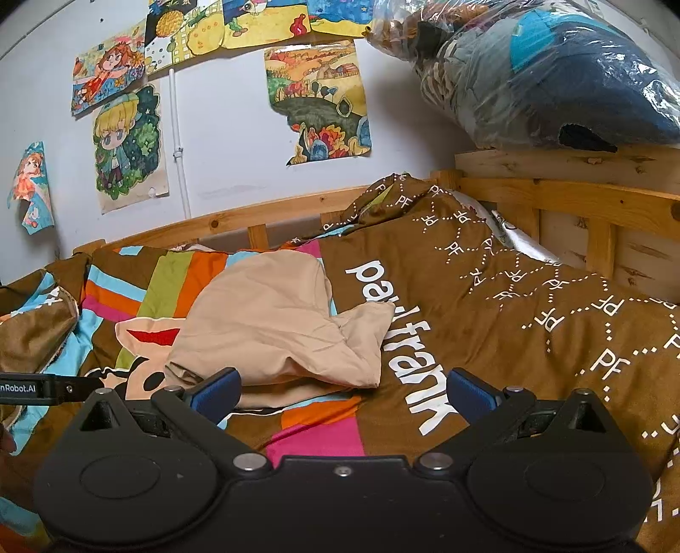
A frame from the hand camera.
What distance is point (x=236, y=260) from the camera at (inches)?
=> Around 29.2 inches.
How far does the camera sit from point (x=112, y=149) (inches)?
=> Its depth is about 27.4 inches.
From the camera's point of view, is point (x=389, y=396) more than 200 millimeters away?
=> yes
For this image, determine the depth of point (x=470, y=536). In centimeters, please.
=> It's 3.5 centimeters away.
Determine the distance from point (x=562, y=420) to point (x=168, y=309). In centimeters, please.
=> 68.2 centimeters
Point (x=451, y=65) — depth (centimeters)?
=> That's 48.5 centimeters.
